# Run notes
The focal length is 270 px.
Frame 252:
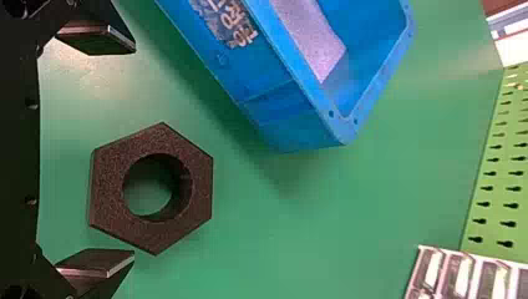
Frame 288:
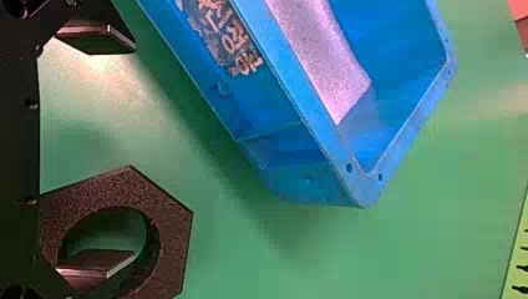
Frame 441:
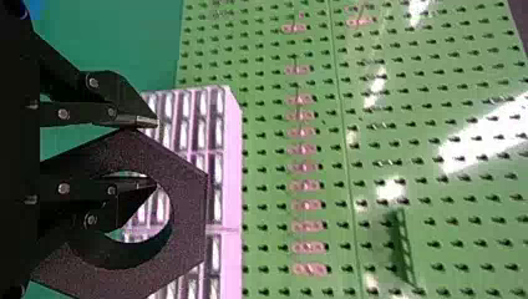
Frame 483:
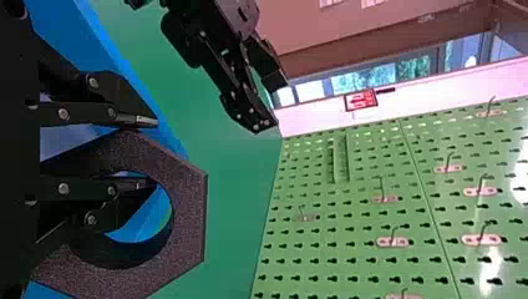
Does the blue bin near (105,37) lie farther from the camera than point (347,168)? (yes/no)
no
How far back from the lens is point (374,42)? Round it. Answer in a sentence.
Judging by eye, point (374,42) is 92 inches from the camera.
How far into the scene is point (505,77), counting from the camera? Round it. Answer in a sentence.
The distance from the camera to point (505,77) is 49 inches.
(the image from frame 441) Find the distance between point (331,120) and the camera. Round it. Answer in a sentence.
The distance from the camera to point (331,120) is 29 inches.
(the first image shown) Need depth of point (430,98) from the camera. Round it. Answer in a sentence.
Point (430,98) has a depth from the camera of 23 inches.
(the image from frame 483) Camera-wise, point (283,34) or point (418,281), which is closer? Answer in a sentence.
Of point (283,34) and point (418,281), the shallower in depth is point (418,281).
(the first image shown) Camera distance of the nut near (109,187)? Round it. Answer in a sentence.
The nut near (109,187) is at a depth of 7 inches.
